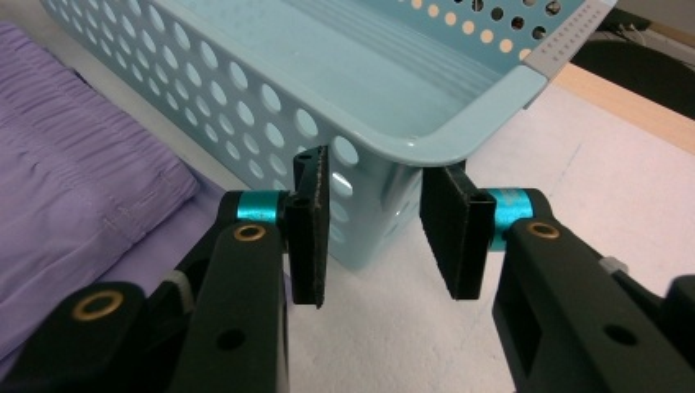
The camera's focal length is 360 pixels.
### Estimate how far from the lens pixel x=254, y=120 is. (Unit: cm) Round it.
12 cm

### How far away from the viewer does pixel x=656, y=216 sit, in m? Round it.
0.20 m

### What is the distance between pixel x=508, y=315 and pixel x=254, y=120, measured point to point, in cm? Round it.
10 cm

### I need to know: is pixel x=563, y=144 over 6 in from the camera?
Yes

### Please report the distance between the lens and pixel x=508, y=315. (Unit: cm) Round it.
7 cm

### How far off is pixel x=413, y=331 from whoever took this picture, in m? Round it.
0.14 m

